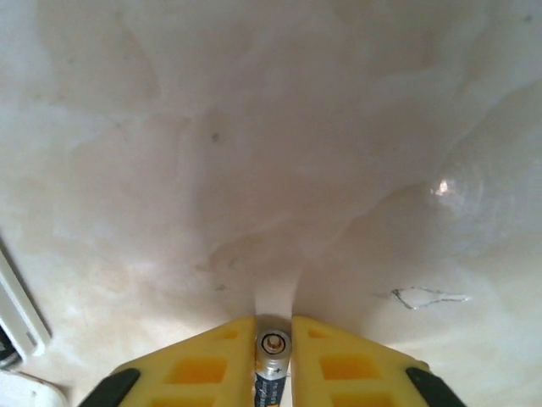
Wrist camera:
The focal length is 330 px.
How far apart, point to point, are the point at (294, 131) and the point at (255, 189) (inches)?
0.6
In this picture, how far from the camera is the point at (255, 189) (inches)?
2.8
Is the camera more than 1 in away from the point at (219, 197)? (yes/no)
Yes
